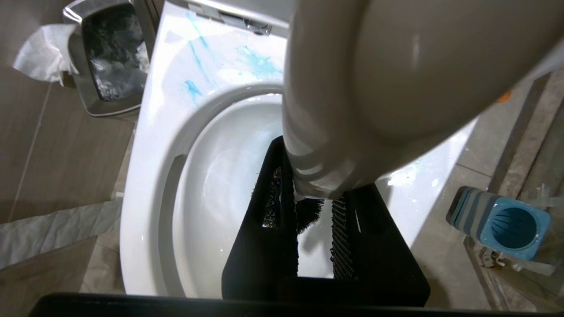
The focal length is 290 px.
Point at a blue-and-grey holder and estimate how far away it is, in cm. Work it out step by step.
Location: (504, 223)
Endpoints: (487, 246), (507, 197)
Size in pixels = √((507 - 487)² + (246 - 197)²) = 53 px
Real size ≈ 10.1 cm
Depth = focal length · real size / size in pixels = 290 · 10.1 / 53 = 55.3 cm
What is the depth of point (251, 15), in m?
0.29
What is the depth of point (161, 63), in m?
0.36
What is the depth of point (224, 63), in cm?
34.5
